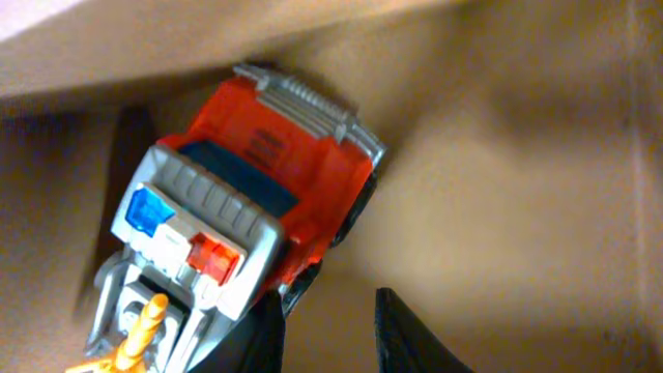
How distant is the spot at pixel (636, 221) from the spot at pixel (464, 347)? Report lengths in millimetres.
about 83 millimetres

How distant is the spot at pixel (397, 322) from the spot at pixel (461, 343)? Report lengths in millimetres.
about 97 millimetres

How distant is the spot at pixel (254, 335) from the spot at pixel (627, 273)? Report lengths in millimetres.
about 139 millimetres

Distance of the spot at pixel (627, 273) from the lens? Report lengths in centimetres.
about 12.5 centimetres

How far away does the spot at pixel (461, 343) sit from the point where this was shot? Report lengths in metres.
about 0.148 metres

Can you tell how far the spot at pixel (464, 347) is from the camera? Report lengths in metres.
about 0.149 metres

